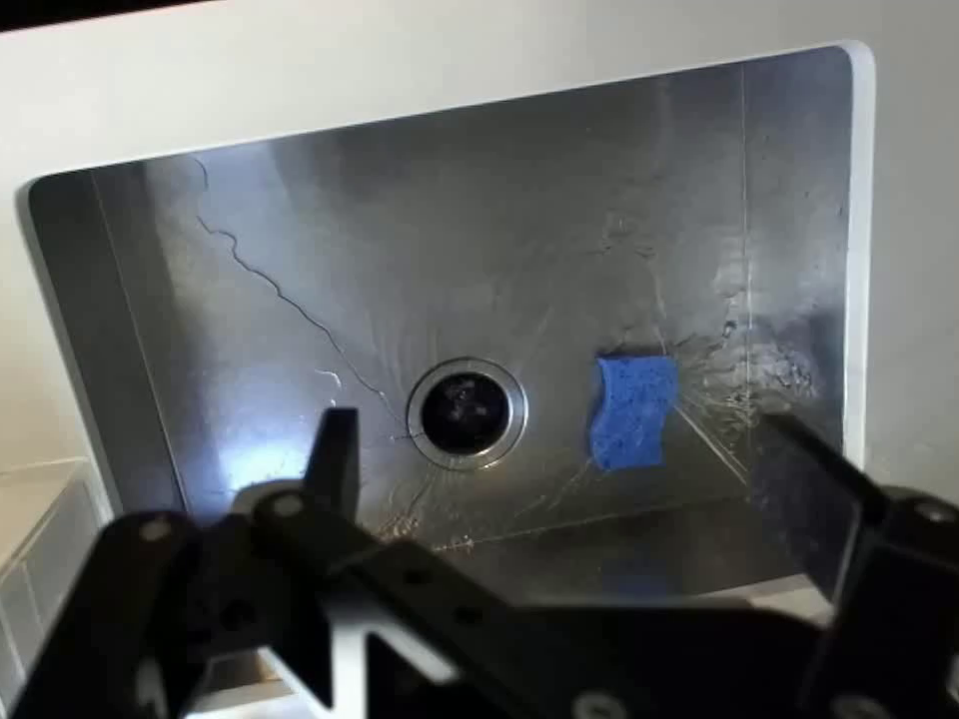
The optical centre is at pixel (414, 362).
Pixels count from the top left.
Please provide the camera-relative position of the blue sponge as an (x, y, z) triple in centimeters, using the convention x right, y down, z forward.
[21.2, 1.5, 69.4]
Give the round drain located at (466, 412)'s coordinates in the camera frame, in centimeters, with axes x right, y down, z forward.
[4.9, 5.0, 71.4]
